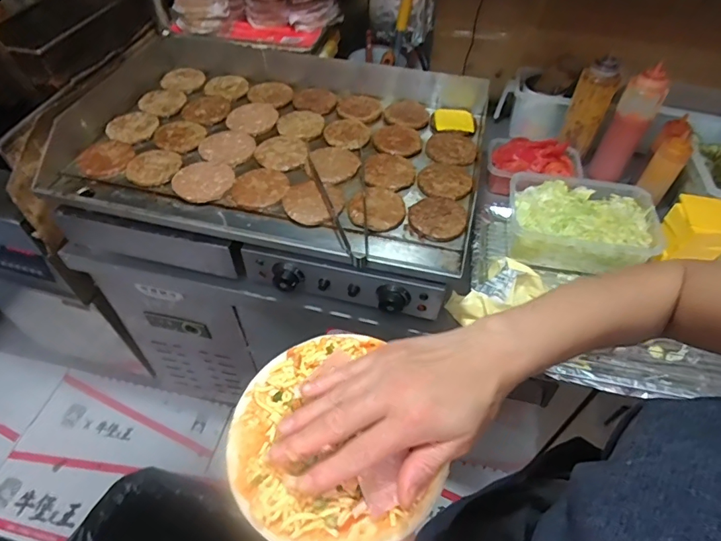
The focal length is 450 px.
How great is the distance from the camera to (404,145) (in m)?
0.83

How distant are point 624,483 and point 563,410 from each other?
854 mm

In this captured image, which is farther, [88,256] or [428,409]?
[88,256]

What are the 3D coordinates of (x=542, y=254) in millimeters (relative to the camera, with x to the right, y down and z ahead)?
(333, -30, 818)

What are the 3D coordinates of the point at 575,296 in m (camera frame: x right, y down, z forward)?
(0.171, 0.021, 0.357)

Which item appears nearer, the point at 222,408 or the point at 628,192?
the point at 628,192

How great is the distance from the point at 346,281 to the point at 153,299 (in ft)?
1.58

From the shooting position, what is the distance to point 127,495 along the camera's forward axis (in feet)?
2.48

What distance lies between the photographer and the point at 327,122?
87.8 centimetres

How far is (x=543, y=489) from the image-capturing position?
38.8cm

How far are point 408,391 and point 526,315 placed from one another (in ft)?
0.38

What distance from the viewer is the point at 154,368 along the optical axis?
120.8 centimetres

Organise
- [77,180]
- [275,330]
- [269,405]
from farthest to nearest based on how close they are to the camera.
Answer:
1. [275,330]
2. [77,180]
3. [269,405]

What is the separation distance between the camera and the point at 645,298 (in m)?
0.36

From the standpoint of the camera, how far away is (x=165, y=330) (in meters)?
1.04

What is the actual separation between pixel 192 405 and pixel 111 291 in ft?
1.83

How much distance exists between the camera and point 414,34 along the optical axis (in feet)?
3.38

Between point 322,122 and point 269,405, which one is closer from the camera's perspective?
point 269,405

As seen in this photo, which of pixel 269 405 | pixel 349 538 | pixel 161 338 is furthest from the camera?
pixel 161 338

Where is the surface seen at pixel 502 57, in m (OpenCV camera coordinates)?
(0.376, -0.564, 1.185)

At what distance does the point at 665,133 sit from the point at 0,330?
190.4cm

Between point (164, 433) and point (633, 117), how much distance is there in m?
1.42

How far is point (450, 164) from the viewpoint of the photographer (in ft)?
2.65
